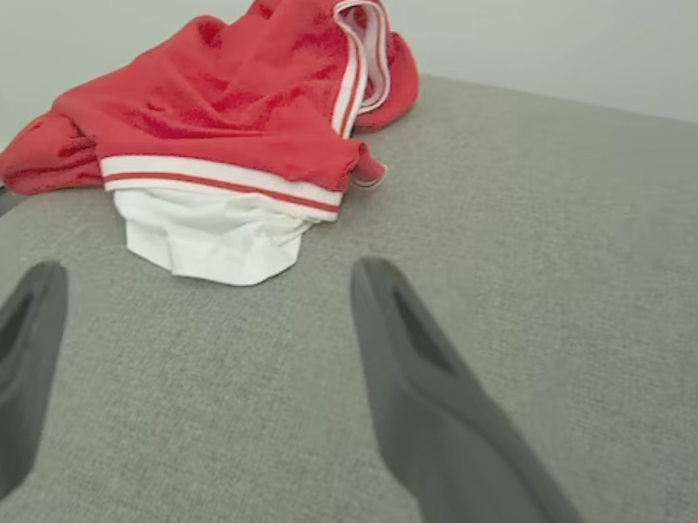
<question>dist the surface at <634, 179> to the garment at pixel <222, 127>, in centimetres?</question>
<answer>approximately 22.8 cm</answer>
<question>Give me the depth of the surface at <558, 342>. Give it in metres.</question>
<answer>approximately 0.299 m</answer>
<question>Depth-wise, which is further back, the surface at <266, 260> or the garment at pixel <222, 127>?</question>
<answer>the garment at pixel <222, 127></answer>
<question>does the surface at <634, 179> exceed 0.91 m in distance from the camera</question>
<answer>no</answer>
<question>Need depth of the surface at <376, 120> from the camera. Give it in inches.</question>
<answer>approximately 17.7 in</answer>
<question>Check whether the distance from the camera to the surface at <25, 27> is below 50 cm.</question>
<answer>no</answer>
